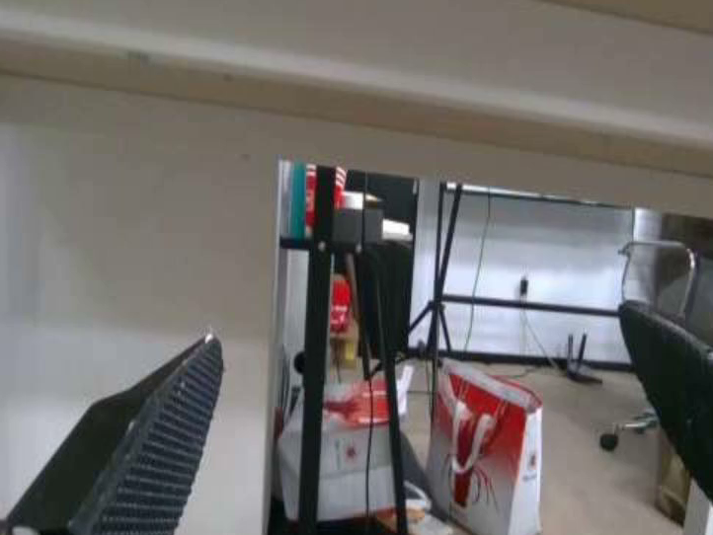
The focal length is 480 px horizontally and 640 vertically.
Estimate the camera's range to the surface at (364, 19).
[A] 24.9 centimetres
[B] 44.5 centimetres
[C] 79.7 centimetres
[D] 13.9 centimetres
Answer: A
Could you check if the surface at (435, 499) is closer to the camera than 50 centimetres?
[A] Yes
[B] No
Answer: B
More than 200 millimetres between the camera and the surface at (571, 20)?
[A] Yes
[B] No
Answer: A
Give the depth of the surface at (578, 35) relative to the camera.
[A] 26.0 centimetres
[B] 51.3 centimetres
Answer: A
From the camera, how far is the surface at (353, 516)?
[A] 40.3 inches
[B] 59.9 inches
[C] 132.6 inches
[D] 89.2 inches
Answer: A
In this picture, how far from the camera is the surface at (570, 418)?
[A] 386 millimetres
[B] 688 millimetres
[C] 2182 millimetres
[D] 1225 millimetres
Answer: C
